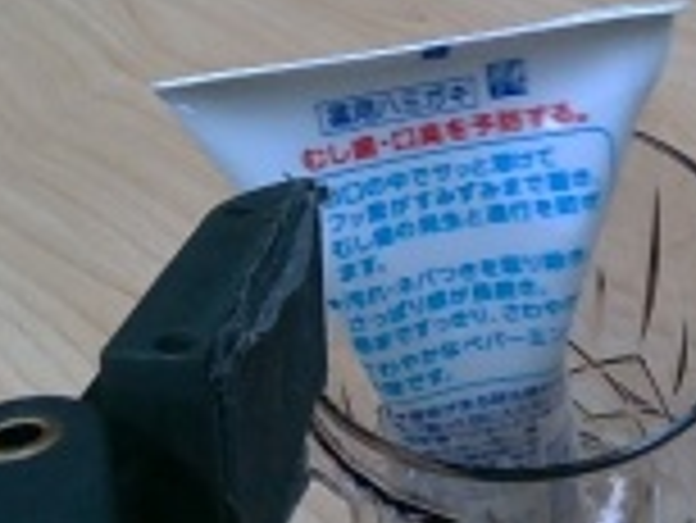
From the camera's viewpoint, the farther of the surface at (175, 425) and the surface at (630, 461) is the surface at (630, 461).
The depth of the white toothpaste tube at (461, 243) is 12.4 centimeters.
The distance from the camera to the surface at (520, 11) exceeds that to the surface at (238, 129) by 27.3 centimeters.
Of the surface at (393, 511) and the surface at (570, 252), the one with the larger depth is the surface at (393, 511).
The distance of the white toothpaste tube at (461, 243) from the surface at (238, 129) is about 3.4 centimeters.
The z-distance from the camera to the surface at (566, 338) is 12.9 centimeters.
